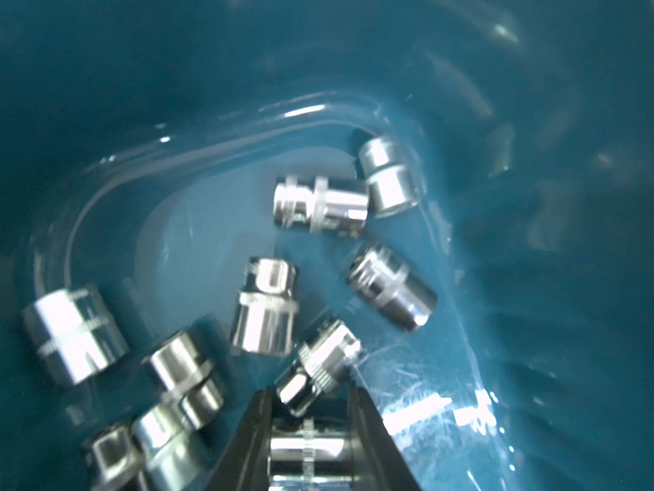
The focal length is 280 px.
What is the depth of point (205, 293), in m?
0.100
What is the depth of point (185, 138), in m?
0.095
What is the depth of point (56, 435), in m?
0.080
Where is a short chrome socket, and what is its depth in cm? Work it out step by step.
Location: (72, 329)
Endpoints: (52, 292), (95, 373)
Size in the image = sqrt((95 - 52)^2 + (373 - 292)^2) = 92 px
Real size: about 2.6 cm
Distance from the camera = focal length * real size / size in the image = 280 * 2.6 / 92 = 7.9 cm
